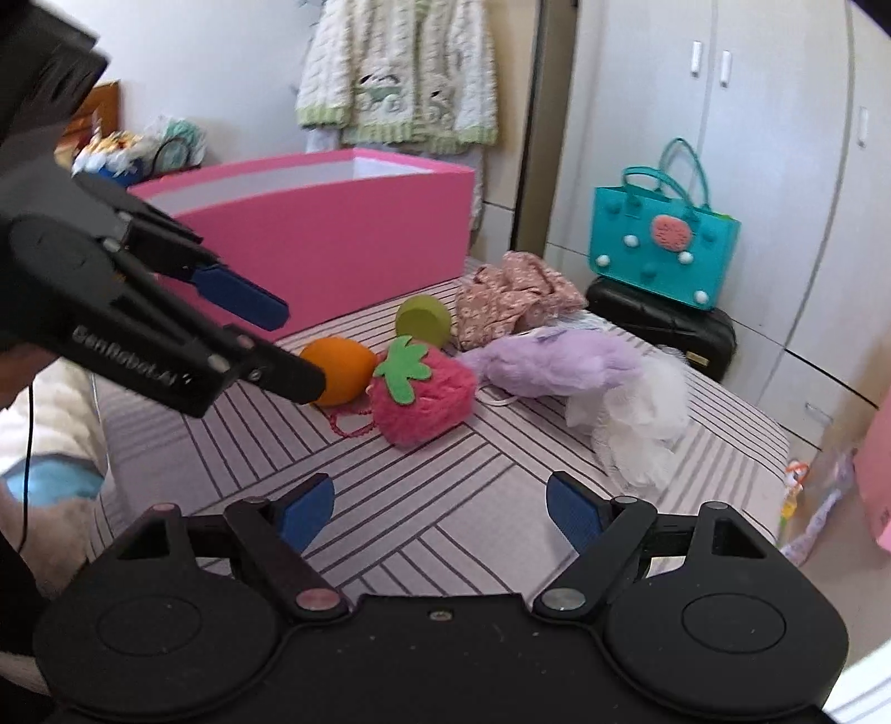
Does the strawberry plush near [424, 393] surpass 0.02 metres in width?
Yes.
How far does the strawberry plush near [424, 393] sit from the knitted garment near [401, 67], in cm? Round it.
Around 102 centimetres, point to point.
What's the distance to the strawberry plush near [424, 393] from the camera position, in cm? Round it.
Its depth is about 21 centimetres.
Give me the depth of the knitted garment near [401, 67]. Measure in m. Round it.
Around 0.82 metres.
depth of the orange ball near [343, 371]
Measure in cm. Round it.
Roughly 22 centimetres.
